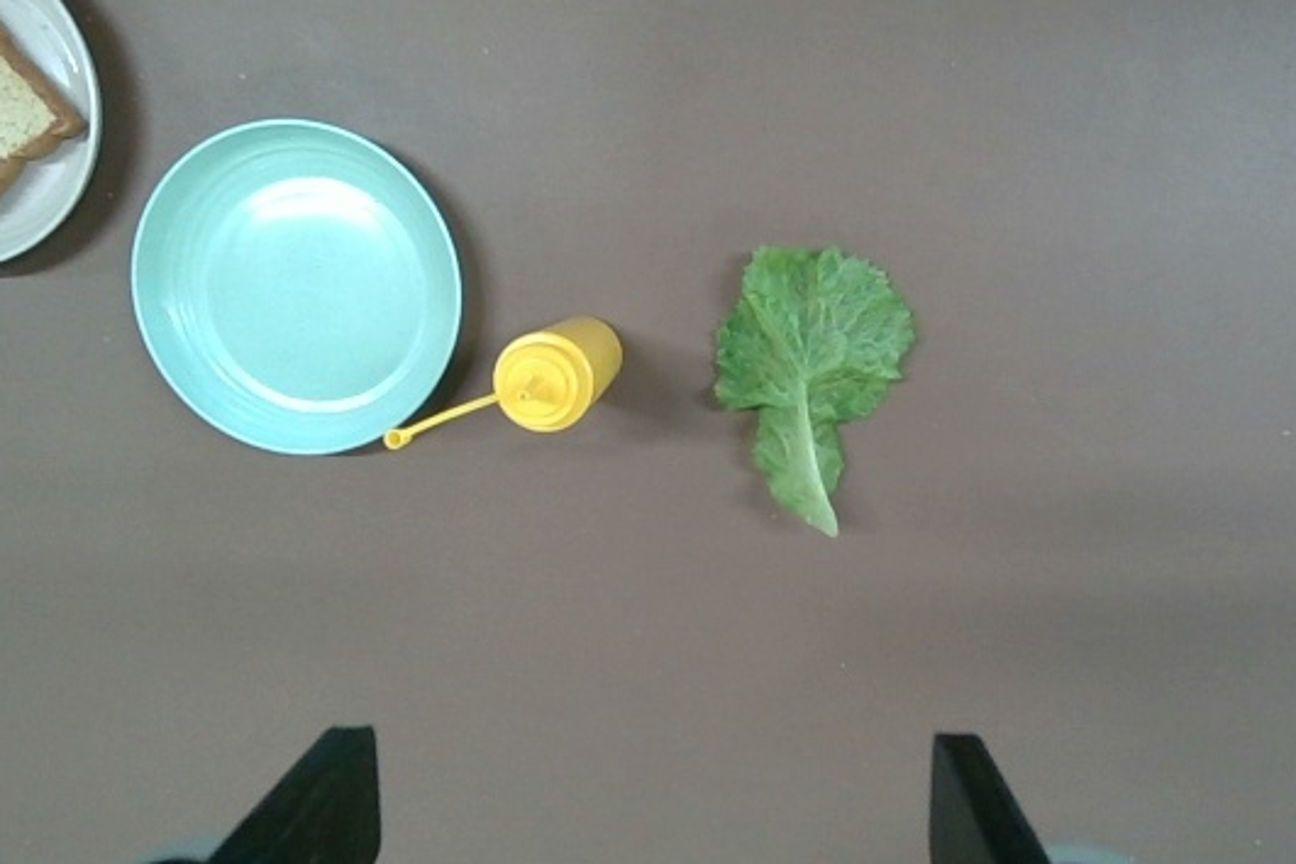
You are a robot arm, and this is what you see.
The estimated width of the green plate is 20 cm.
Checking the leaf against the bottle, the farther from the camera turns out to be the leaf.
